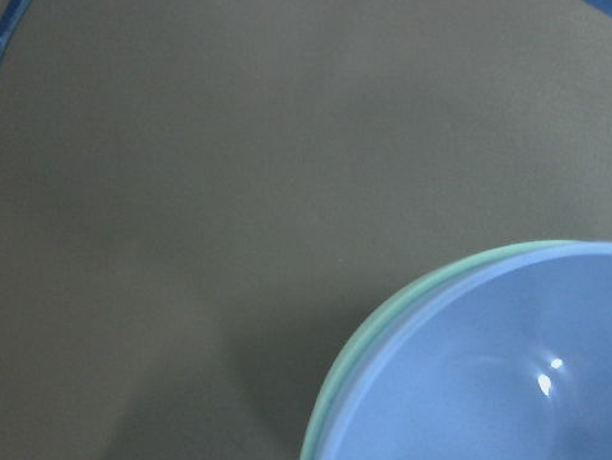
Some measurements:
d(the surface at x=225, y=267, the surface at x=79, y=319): 6.0 centimeters
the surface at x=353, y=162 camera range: 23.7 centimeters
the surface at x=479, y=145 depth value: 24.0 centimeters
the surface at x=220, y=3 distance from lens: 22.9 centimeters
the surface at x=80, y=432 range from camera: 23.1 centimeters
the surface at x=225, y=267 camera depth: 23.4 centimeters
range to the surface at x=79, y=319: 22.9 centimeters
